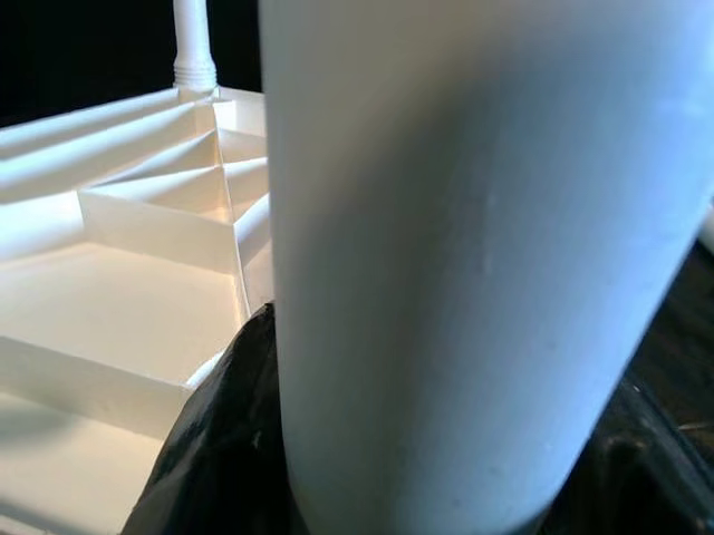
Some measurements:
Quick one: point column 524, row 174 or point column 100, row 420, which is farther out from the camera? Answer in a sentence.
Point column 100, row 420 is the farther one.
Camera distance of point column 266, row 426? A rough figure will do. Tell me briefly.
Roughly 6 cm.
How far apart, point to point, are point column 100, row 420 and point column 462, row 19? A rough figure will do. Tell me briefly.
Close to 19 cm.
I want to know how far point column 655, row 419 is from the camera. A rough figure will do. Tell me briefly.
Estimated at 6 cm.
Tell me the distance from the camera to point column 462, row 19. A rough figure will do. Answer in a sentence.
That's 4 cm.
